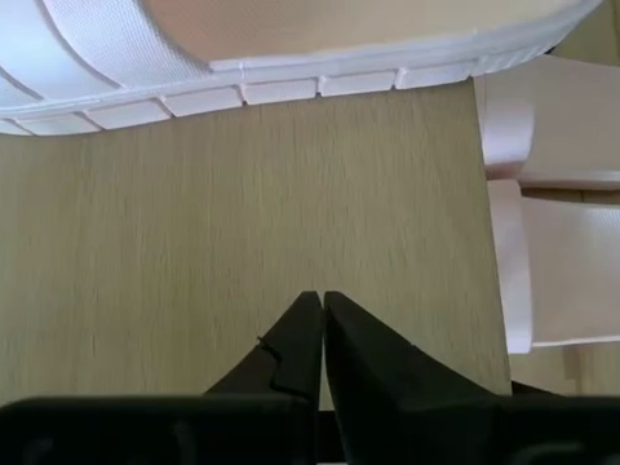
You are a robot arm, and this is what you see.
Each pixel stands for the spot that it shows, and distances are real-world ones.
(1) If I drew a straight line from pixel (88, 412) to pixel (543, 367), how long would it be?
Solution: Around 29.8 cm.
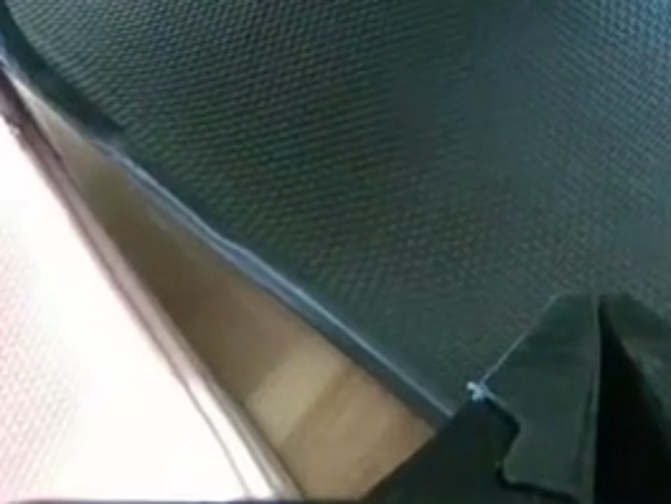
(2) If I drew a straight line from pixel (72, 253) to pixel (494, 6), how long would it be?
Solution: Around 8.5 cm.
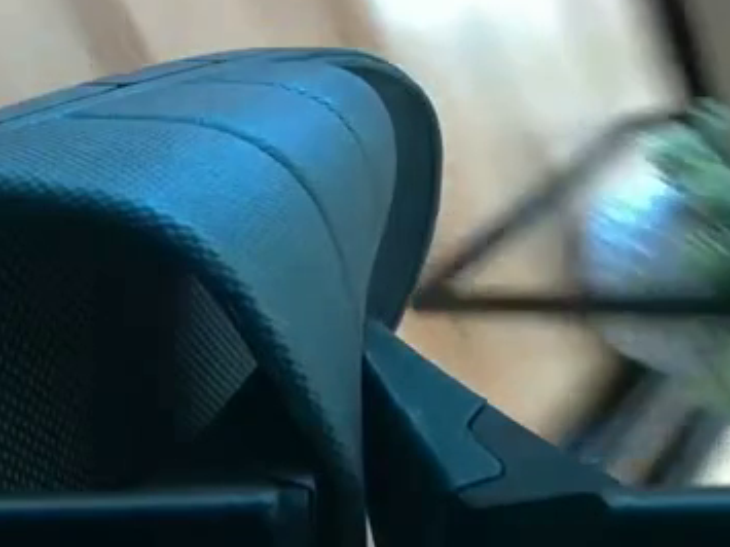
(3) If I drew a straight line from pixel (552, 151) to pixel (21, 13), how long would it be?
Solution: Around 27.3 cm.
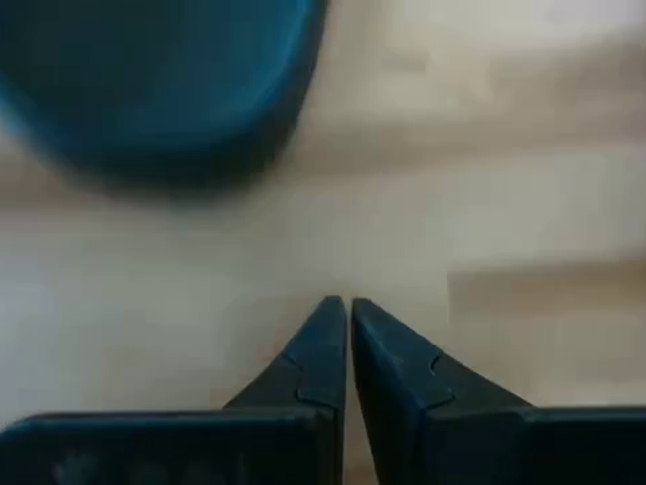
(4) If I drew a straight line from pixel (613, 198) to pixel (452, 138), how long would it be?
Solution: Around 4.7 cm.
